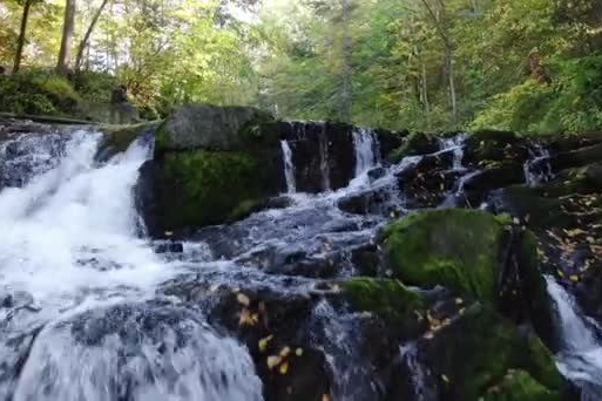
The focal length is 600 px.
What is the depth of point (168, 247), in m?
7.191
